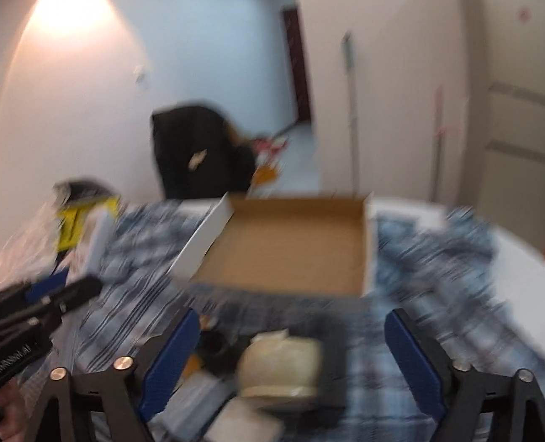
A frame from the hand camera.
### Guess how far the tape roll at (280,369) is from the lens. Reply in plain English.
From the viewpoint of this photo, the tape roll at (280,369) is 152 millimeters away.

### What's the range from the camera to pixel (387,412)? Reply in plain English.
Seen from the camera, pixel (387,412) lies at a depth of 157 millimeters.

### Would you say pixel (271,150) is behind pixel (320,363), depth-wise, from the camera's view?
Yes.

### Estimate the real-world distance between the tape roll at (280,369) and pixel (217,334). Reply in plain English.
The tape roll at (280,369) and pixel (217,334) sit about 91 millimeters from each other.

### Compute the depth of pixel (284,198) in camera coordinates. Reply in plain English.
Measured from the camera, pixel (284,198) is 407 millimeters away.

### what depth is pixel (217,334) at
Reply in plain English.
Seen from the camera, pixel (217,334) lies at a depth of 222 millimeters.

